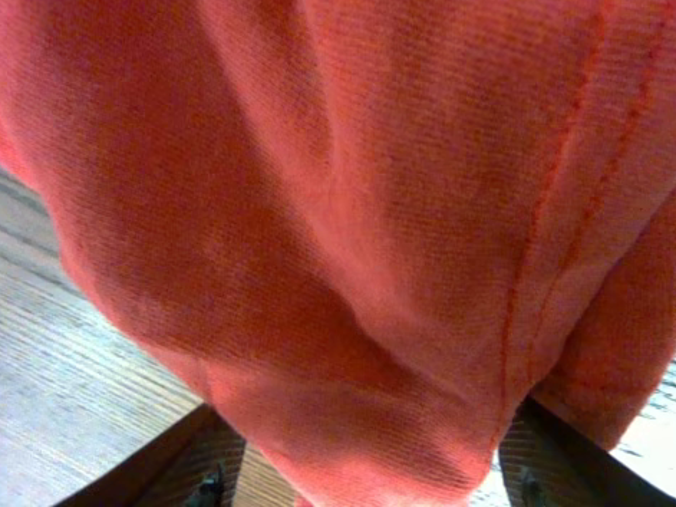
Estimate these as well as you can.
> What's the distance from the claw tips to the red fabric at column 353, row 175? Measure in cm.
about 5.4 cm
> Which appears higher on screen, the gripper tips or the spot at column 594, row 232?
the spot at column 594, row 232
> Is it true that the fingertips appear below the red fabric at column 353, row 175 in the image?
yes
